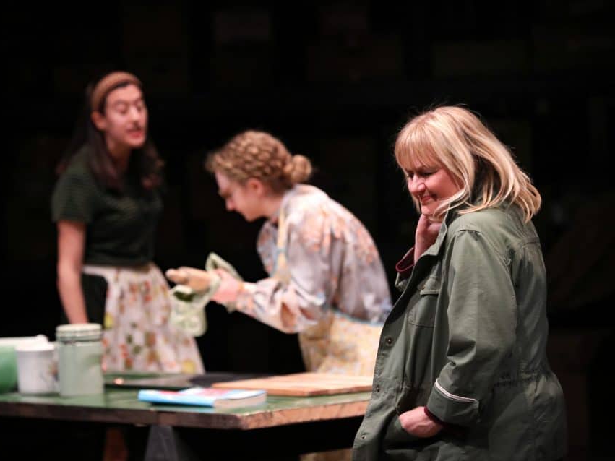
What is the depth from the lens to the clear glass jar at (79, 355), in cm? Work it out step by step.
Edges: (79, 323), (81, 396)
Real size across the line of sight ≈ 20.1 cm
Apparent size = √((81 − 79)² + (396 − 323)²) = 73 px
Focal length ≈ 2220 px
Distance = focal length × real size ÷ apparent size = 2220 × 20.1 ÷ 73 = 611.3 cm
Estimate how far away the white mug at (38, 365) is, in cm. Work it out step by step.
Edges: (36, 342), (36, 395)
Real size across the line of sight ≈ 14.8 cm
Apparent size = 395 − 342 = 53 px
Distance = focal length × real size ÷ apparent size = 2220 × 14.8 ÷ 53 = 619.9 cm
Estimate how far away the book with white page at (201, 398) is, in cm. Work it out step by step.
Edges: (138, 394), (265, 400)
Real size across the line of sight ≈ 31.4 cm
Apparent size = √((265 − 138)² + (400 − 394)²) = 127 px
Distance = focal length × real size ÷ apparent size = 2220 × 31.4 ÷ 127 = 548.9 cm
